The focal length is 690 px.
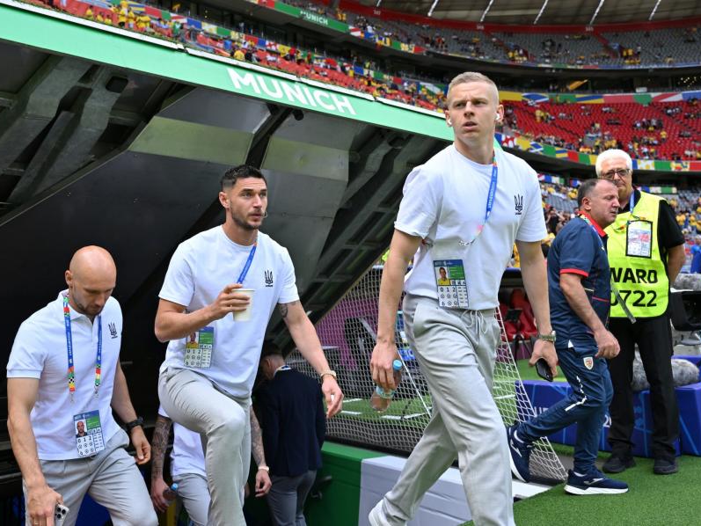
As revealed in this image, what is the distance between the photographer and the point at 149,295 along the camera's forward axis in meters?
5.18

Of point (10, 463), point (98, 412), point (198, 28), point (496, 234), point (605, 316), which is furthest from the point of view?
point (198, 28)

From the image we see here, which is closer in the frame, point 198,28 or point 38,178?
point 38,178

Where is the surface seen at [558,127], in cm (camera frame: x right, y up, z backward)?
(1319, 858, -4395)

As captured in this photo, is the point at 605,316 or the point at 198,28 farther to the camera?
the point at 198,28

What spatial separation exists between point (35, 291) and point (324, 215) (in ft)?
7.01

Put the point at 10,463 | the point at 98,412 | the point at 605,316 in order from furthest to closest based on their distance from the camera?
the point at 10,463 > the point at 605,316 > the point at 98,412

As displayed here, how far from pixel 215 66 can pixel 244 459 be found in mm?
2187

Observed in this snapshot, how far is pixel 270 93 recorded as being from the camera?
413 cm

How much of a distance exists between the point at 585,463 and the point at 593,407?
374mm

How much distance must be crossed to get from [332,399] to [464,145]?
4.35ft

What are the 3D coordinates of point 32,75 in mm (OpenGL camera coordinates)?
(-1599, 943, -3450)

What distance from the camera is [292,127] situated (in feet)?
15.1

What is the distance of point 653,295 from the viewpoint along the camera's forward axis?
486 cm

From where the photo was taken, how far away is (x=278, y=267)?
146 inches

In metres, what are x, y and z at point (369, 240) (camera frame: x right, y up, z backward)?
(0.17, 0.19, -5.99)

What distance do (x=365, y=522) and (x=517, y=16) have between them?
46.4m

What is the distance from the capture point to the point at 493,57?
4408cm

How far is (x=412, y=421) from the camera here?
6317mm

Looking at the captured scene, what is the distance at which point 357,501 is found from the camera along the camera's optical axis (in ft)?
19.9

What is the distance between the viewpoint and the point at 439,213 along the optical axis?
2.96 m

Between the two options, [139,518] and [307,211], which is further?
[307,211]

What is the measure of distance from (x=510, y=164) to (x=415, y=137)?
6.70 feet
